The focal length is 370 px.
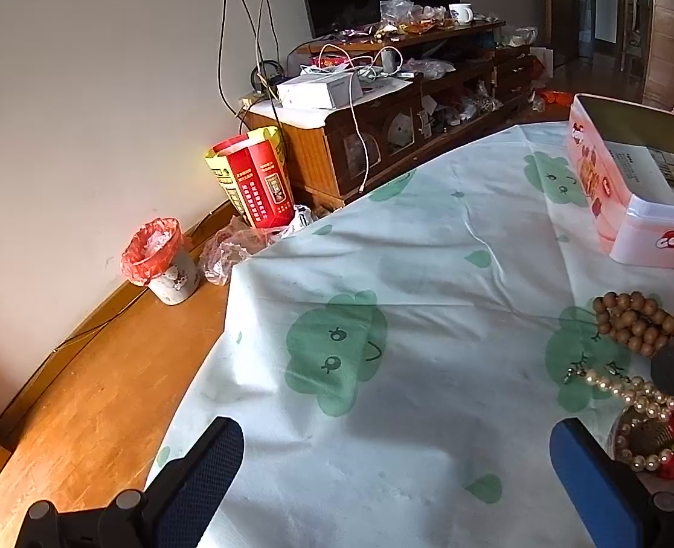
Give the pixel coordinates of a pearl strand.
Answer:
(627, 390)

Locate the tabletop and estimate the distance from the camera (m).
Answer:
(392,236), 0.213 m

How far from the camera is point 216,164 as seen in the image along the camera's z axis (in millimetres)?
1191

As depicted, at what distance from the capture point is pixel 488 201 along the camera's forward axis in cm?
22.2

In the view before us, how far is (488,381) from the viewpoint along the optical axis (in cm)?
13.9

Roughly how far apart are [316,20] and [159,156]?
0.737 meters

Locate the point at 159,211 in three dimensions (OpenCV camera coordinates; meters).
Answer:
(-0.662, -0.240, 1.254)

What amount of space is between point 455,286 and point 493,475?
0.093 m

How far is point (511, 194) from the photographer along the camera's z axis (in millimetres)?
226

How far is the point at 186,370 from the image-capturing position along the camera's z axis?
39.28 inches

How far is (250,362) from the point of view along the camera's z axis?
0.169m

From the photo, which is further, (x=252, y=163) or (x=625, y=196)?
(x=252, y=163)

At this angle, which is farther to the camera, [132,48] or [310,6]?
[310,6]

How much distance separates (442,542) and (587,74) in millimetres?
3513

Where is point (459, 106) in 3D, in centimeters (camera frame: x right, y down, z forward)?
(50.7, -74.8, 145.1)

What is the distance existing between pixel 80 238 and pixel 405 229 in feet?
4.276

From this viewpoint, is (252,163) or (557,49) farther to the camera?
(557,49)

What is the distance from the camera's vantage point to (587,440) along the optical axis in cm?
7.6

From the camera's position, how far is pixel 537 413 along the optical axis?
12.5 cm

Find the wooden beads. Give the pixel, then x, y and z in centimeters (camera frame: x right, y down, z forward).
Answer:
[636,324], at (12.8, 1.9, 12.1)
